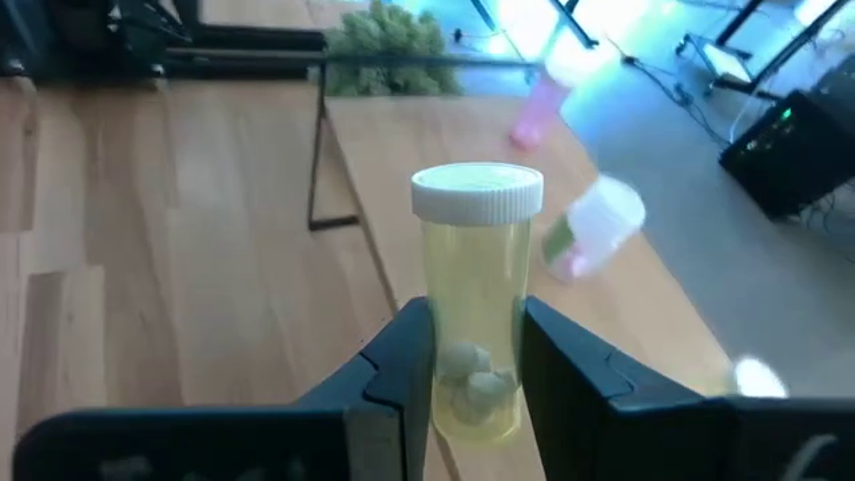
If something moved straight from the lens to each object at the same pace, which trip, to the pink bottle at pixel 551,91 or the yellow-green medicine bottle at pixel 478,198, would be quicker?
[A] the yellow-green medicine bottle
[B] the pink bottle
A
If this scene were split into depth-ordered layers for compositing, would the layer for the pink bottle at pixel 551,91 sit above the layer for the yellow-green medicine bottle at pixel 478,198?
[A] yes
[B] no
B
